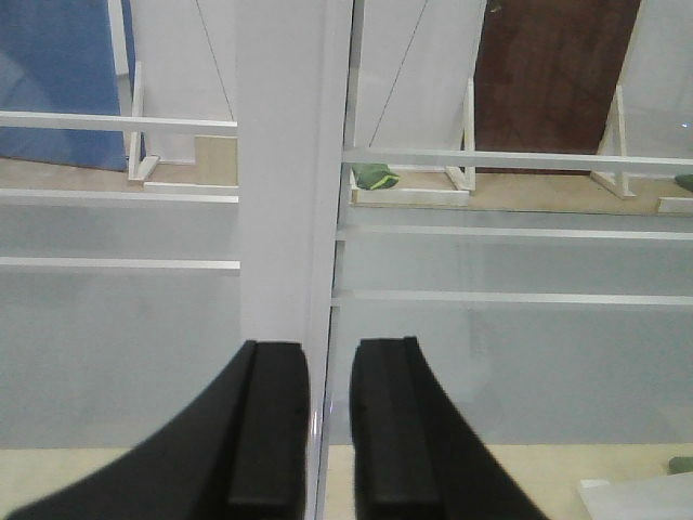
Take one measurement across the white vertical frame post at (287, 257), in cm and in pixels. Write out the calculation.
Real size ≈ 7.1 cm
Edge pixels: (241, 255), (332, 260)
Apparent size = √((332 - 241)² + (260 - 255)²) = 91 px
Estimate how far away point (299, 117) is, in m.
0.370
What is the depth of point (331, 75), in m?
0.382
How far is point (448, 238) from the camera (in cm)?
48.3
